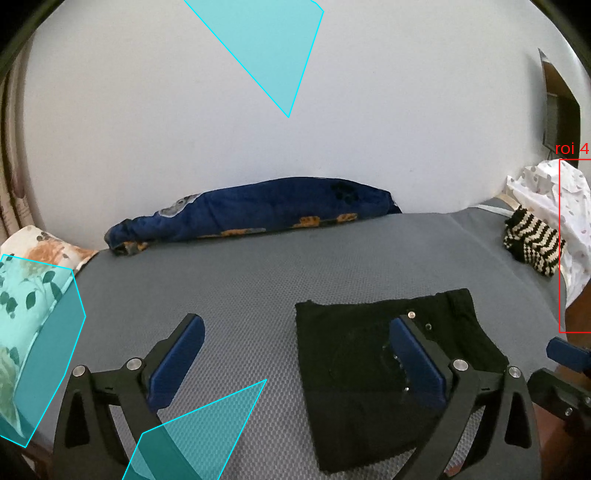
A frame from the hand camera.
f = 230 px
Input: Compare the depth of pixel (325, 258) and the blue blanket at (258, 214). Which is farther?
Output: blue blanket at (258, 214)
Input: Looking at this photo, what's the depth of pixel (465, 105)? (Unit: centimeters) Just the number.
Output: 49
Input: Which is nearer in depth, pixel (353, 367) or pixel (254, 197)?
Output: pixel (353, 367)
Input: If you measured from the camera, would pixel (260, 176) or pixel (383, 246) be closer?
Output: pixel (383, 246)
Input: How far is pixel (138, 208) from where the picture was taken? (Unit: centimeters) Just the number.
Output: 57
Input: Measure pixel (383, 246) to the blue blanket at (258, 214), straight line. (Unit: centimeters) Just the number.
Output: 29
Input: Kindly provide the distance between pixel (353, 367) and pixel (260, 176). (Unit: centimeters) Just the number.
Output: 51
